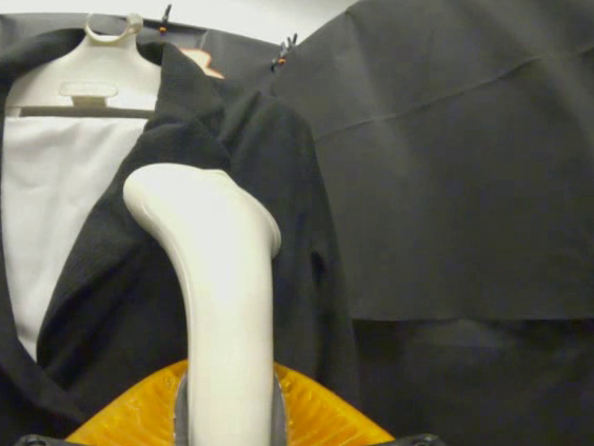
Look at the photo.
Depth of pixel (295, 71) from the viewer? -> 0.720 metres
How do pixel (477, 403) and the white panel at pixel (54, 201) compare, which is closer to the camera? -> the white panel at pixel (54, 201)
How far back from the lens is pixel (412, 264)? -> 0.491 metres
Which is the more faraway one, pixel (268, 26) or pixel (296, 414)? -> pixel (268, 26)
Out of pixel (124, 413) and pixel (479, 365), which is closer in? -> pixel (124, 413)
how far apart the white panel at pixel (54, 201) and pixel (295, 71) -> 0.696 metres
